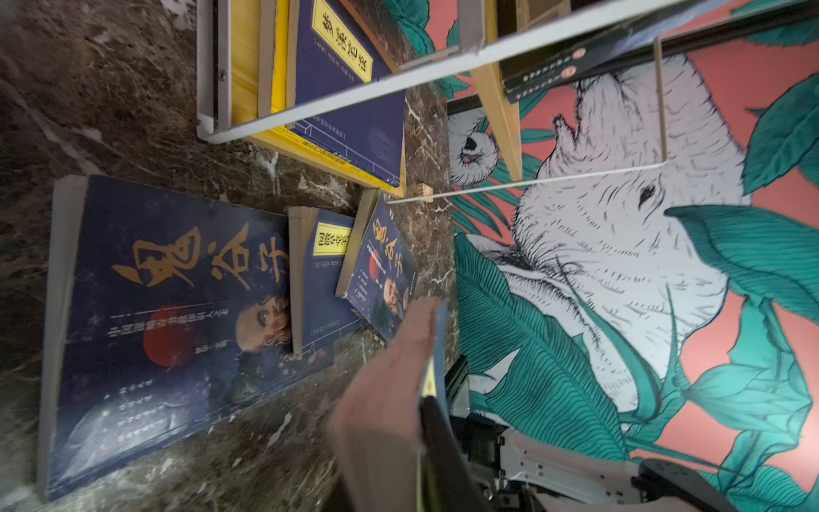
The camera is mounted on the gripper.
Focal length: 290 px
- If the photo were rotated 90 degrees clockwise, which would be further right: the navy book @ <166, 344> or the yellow book @ <277, 139>?
= the yellow book
- If the gripper ignored the item closer to the image's top edge, which of the yellow book @ <277, 139> or the navy book @ <166, 344> would it pick?
= the navy book
- If the gripper moved sideways into the navy book @ <166, 344>, which side of the gripper, right or left, would trail behind the contact, as the camera sees it?
= right
